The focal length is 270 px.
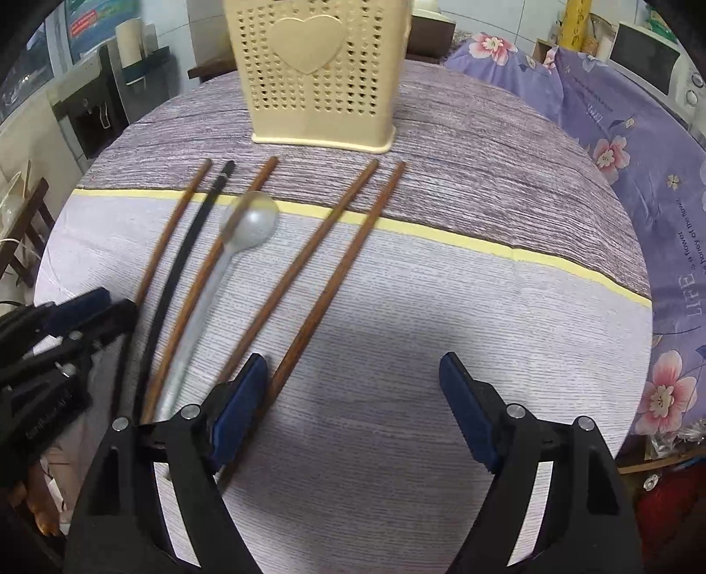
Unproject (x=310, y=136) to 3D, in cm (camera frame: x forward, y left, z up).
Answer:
(21.1, 3.8, 13.0)

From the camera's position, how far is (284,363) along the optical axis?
121mm

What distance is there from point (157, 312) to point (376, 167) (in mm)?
182

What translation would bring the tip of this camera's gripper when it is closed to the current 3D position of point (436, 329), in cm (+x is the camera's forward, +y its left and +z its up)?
(0.3, -4.1, 1.4)

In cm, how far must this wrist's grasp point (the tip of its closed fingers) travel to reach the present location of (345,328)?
1.6

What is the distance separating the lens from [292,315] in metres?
0.134

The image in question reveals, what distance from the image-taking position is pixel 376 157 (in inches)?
8.21

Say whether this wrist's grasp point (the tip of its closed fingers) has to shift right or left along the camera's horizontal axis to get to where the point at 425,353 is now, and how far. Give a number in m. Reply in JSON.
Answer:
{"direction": "right", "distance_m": 0.033}

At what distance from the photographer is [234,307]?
0.136 m

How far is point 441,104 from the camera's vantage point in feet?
0.940

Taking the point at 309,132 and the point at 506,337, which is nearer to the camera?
the point at 506,337

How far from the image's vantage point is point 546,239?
166 mm

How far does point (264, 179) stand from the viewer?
0.611 feet

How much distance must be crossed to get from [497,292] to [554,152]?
0.272 m

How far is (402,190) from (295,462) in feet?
0.591

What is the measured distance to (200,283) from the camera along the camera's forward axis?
139mm

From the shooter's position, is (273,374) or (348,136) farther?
(348,136)

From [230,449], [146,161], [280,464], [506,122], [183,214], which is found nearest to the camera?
[230,449]

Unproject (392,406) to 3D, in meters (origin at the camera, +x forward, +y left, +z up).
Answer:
(0.112, -0.017, -0.054)

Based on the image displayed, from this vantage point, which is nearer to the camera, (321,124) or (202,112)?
(321,124)

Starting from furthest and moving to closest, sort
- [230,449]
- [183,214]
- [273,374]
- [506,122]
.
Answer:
[506,122]
[183,214]
[273,374]
[230,449]

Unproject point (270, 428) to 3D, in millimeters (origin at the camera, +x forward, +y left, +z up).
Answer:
(105, 37, -64)

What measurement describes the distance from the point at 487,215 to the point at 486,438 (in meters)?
0.159

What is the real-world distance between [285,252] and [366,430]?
10.6 centimetres

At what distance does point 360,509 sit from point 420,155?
0.822 feet

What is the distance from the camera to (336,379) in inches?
4.67

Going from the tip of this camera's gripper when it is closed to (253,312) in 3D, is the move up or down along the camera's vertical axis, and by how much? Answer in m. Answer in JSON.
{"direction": "up", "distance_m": 0.022}
